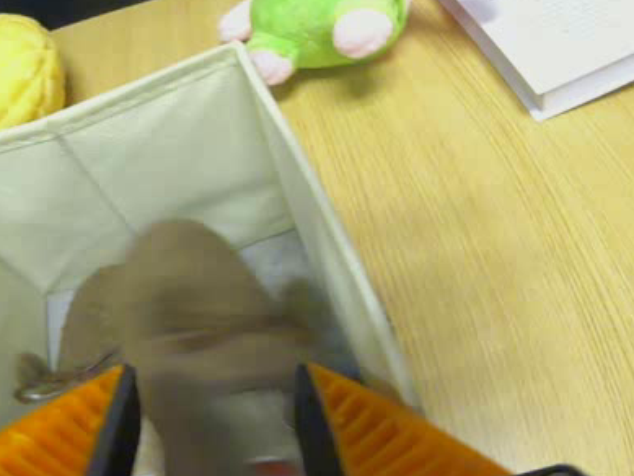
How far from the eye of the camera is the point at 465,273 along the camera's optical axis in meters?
0.324

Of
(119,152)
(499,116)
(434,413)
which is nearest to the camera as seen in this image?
(119,152)

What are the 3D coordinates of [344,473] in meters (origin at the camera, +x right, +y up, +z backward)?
(0.008, -0.056, -0.101)

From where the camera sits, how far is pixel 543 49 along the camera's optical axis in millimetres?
366

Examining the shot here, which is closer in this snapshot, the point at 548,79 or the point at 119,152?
the point at 119,152

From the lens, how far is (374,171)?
0.381m

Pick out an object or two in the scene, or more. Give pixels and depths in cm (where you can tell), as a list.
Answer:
- brown shoe (204, 328)
- green plush toy (338, 2): 33.7 cm
- wooden table (628, 279): 29.9 cm

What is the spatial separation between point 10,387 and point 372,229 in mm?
248

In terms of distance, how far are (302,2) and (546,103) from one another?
0.203 meters

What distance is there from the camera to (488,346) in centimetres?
29.4

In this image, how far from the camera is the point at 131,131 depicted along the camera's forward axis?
0.750 feet

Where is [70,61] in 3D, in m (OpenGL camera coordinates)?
(-0.271, 0.222, -0.517)

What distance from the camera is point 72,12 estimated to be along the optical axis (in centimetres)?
61.3

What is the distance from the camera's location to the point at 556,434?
0.255m

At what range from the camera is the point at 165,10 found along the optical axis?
1.798ft

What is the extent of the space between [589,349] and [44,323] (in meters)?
0.335

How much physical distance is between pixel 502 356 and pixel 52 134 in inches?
10.71

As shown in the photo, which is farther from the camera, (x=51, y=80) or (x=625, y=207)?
(x=51, y=80)
